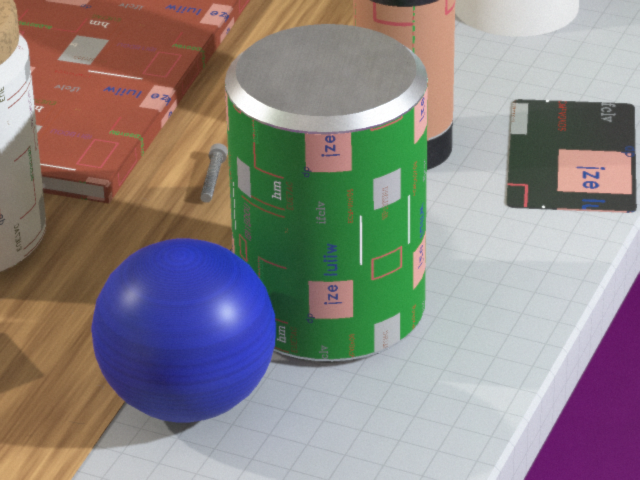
farther object (the card at (572,156) | the can at (331,186)): card
the bolt at (213,170) camera range (cm): 97.8
the ball at (183,330) camera range (cm): 80.7
line length the bolt at (213,170) to the ball at (183,330) (cm): 18.1
